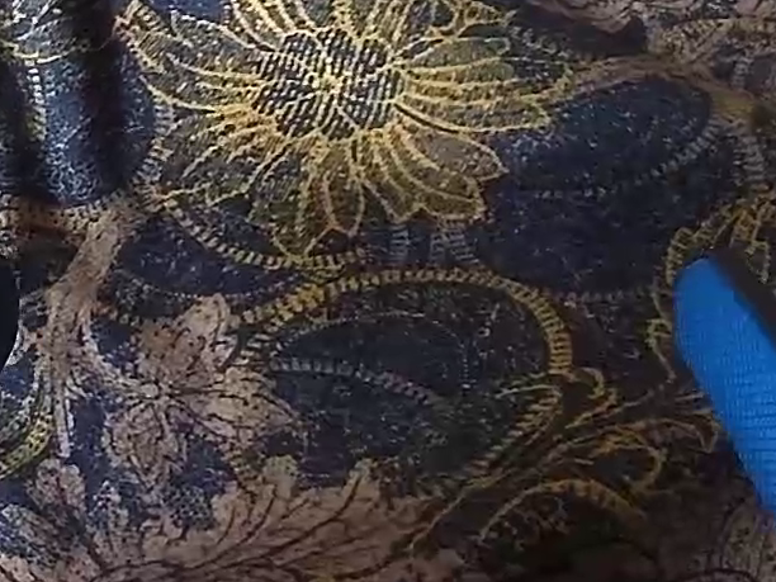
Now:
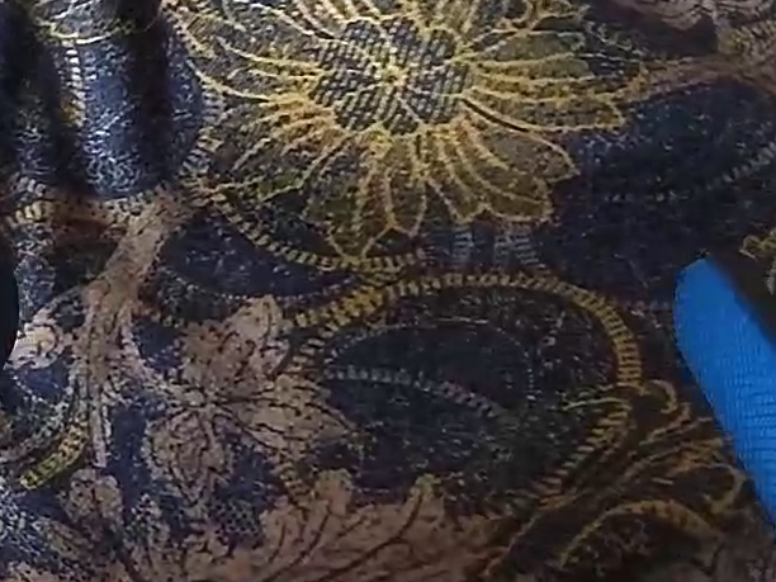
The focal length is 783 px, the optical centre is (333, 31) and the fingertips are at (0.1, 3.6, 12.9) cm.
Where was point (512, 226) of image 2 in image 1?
[447, 224]
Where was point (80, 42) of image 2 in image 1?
[40, 61]
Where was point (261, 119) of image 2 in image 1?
[208, 129]
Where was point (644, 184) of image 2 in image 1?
[572, 181]
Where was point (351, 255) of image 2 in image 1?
[295, 254]
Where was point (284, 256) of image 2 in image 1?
[232, 257]
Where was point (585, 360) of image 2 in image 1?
[518, 350]
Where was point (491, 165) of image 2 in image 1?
[423, 166]
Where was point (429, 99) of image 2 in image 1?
[363, 106]
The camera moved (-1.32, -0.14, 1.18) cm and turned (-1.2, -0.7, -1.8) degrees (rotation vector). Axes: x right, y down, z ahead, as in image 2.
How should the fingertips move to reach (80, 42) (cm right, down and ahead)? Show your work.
Same point in image 1: (40, 61)
Lens distortion: too large to triangulate
Estimated depth: about 19.4 cm
Right of the camera: about -6.5 cm
Down from the camera: about 0.3 cm
From the fingertips = (right, down, depth) - fingertips = (-6.5, 0.3, 19.4) - (0.1, 3.6, 12.9) = (-6.6, -3.3, 6.5) cm
Is that point where the fingertips would close? no
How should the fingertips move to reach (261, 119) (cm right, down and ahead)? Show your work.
Same point in image 1: (208, 129)
Lens distortion: small
Without the rotation = (208, 129) rotated by (1.2, 0.7, 1.8) degrees = (215, 108)
Disparity in x = 215 - 261 = -46 px
Pixels from centre = 215 - 333 = -118 px
Depth = (focal length * move right - pixels from centre * move ahead) / disparity = (783 * (-1.32) - (-118) * 1.18) / (-46) = (-1033.56 - (-139.24)) / (-46) = -894.32 / (-46) = 19.4 cm
Right of the camera = (x - centre x) * depth / focal length = (261 - 333) * 19.4 / 783 = -1.8 cm
Down from the camera = (y - centre y) * depth / focal length = (119 - 31) * 19.4 / 783 = 2.2 cm
From the fingertips = (right, down, depth) - fingertips = (-1.8, 2.2, 19.4) - (0.1, 3.6, 12.9) = (-1.9, -1.4, 6.5) cm
Is that point where the fingertips would close? no
